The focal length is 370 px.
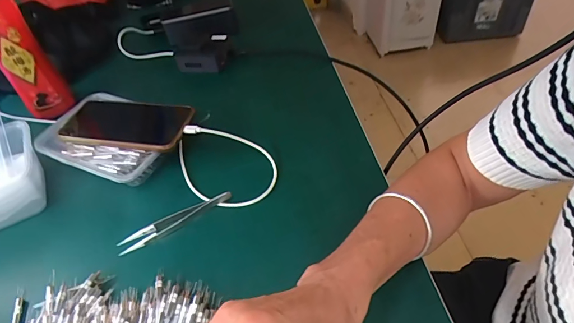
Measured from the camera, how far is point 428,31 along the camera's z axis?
6.426 feet

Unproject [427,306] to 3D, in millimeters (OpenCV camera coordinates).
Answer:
(118, 122, 310)

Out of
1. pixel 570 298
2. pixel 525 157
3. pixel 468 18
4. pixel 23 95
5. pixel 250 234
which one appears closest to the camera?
pixel 570 298

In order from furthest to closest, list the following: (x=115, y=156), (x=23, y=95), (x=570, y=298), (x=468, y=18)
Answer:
1. (x=468, y=18)
2. (x=23, y=95)
3. (x=115, y=156)
4. (x=570, y=298)

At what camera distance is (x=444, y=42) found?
2032 millimetres

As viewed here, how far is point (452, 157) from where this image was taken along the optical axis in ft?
1.171

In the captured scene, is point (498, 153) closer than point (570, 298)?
No

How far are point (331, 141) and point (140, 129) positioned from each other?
0.334m

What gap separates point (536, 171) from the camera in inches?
11.52

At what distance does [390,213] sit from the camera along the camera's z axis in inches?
12.30

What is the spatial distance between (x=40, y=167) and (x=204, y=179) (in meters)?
0.212

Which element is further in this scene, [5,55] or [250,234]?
[5,55]

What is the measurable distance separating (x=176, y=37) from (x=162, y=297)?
560 mm

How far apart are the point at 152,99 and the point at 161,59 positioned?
0.275ft

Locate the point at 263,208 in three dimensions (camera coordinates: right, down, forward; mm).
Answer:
(-26, 52, 408)

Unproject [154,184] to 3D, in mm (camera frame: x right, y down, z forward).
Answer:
(-163, 29, 454)

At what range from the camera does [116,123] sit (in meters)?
0.589

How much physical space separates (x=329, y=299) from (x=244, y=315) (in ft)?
0.202

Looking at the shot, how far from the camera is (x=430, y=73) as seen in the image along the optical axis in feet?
6.358

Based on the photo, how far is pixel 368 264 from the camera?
10.20 inches

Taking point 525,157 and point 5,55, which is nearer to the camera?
point 525,157

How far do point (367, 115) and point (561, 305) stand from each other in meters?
1.509

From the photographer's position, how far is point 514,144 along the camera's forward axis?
29.3 centimetres
